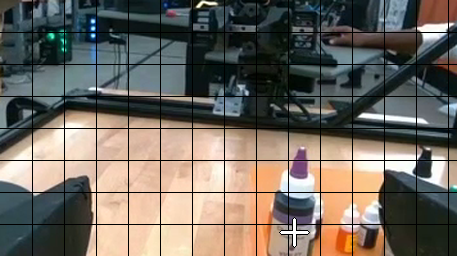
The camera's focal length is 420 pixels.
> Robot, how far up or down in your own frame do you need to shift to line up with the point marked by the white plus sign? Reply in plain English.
A correction of 16.1 centimeters down.
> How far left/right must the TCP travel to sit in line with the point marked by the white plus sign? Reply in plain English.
7.4 centimeters right, roughly.
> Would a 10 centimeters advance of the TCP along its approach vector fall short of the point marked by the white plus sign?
Yes
